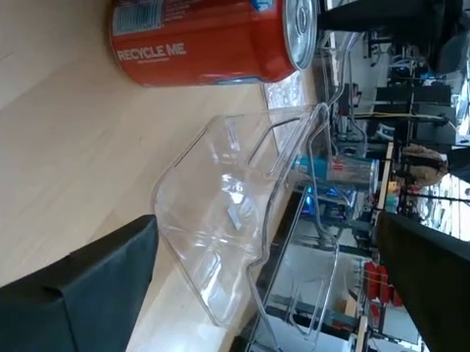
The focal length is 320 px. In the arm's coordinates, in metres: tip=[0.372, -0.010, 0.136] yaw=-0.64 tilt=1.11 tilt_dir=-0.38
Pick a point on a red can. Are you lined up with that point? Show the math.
Red can: pixel (209, 40)
Going straight down, the gripper lands at: (14, 195)
Error right in the image ≈ 0.064 m
Error up in the image ≈ 0.086 m
Image right, in the arm's axes = (cos(yaw), sin(yaw)) = (cos(-0.64), sin(-0.64)) = (0.802, -0.597)
Image up, in the arm's axes = (-sin(yaw), cos(yaw)) = (0.597, 0.802)
Move = error right · image right + error up · image up = 0.064 · (0.802, -0.597) + 0.086 · (0.597, 0.802) = (0.103, 0.031) m
Target = tip + move = (0.372, -0.010) + (0.103, 0.031) = (0.475, 0.021) m
Distance to move = √(0.103² + 0.031²) = 0.108 m
Lined up (within 0.02 m)? 0.108 ≥ 0.02, so no
